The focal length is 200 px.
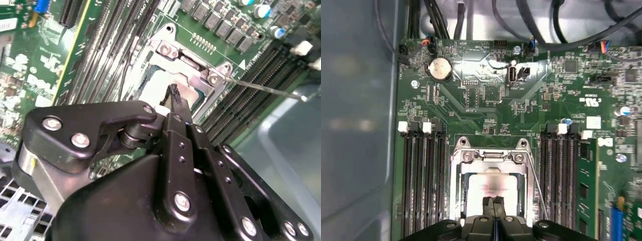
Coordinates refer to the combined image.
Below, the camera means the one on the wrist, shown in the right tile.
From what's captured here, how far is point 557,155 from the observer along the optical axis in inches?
7.17

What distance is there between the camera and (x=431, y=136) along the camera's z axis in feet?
0.589

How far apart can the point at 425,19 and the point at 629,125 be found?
22.9cm

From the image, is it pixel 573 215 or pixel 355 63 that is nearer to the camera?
pixel 355 63

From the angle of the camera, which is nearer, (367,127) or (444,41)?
(367,127)

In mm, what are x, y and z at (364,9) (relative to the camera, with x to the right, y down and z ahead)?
(-81, -79, 136)

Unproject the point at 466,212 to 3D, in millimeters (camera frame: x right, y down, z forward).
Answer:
(-13, 79, 176)

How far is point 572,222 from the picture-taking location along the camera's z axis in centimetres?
18.0

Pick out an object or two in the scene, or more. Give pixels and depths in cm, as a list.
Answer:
- metal-framed socket [457,173]: 18.0 cm
- cpu [491,185]: 17.6 cm

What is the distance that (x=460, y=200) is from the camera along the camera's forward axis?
0.584 ft

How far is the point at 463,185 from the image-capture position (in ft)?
0.586

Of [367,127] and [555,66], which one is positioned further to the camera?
[555,66]

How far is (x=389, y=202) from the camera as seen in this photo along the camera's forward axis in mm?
178

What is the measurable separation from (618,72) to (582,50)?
0.133 ft

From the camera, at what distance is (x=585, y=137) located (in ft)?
0.552

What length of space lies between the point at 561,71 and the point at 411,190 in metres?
0.178

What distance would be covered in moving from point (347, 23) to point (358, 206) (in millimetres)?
119

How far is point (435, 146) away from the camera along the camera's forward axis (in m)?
0.182
